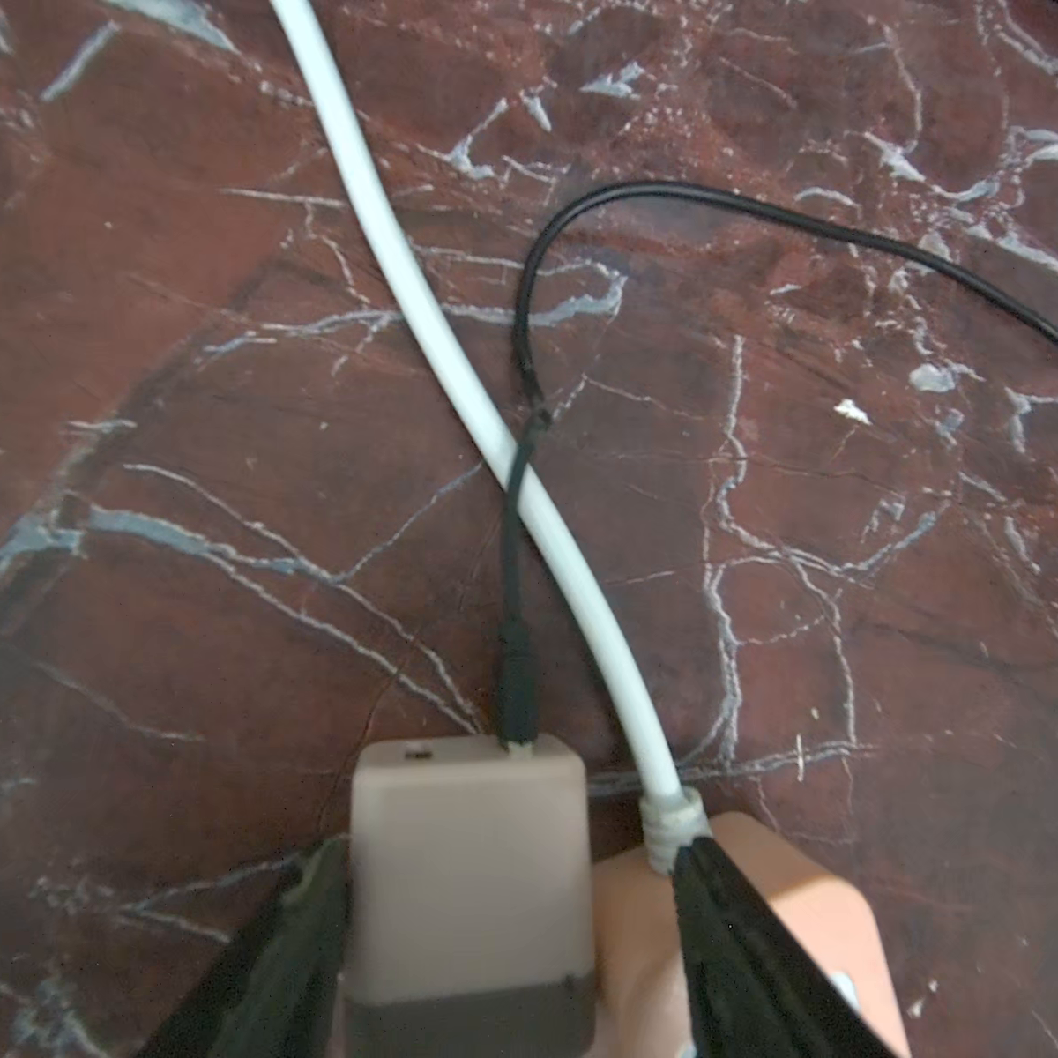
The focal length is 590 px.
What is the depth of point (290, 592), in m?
0.120
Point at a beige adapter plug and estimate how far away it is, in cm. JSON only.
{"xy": [471, 846], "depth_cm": 9.8}
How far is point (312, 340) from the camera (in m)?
0.125
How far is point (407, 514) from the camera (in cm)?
12.5
